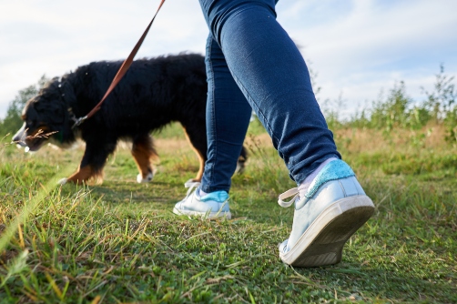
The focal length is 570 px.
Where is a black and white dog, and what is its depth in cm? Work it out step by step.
Pixel: (122, 112)
Edge pixels: (15, 136), (206, 99)
Size in pixels = √((206 − 15)² + (136 − 99)²) = 195 px
Physical size ≈ 85.4 cm
Distance = focal length × physical size ÷ size in pixels = 570 × 85.4 ÷ 195 = 249.6 cm
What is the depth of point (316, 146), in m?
1.11
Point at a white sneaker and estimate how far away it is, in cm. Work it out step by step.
Pixel: (325, 217)
Edge pixels: (295, 266), (352, 171)
Size in pixels = √((352 − 295)² + (266 − 171)²) = 111 px
Physical size ≈ 21.7 cm
Distance = focal length × physical size ÷ size in pixels = 570 × 21.7 ÷ 111 = 111.4 cm
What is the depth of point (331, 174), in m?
1.10
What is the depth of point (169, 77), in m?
2.45
